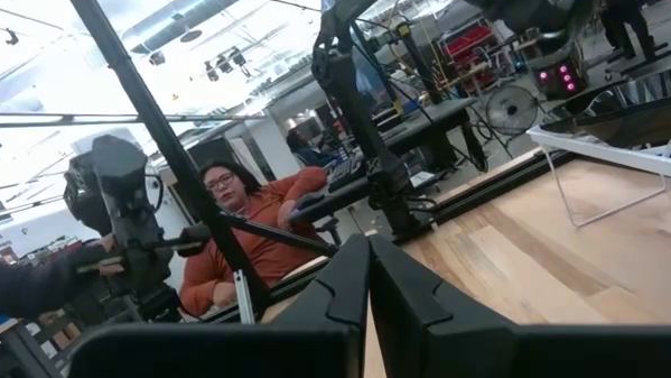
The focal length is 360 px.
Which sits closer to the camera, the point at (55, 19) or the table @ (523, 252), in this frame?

table @ (523, 252)

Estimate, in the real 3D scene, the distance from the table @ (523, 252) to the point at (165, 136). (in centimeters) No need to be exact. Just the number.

67

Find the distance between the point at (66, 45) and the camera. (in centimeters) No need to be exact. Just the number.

328

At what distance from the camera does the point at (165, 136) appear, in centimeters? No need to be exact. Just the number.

74

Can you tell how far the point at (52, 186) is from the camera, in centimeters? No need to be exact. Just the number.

359

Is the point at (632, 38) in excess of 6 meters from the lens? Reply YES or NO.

NO

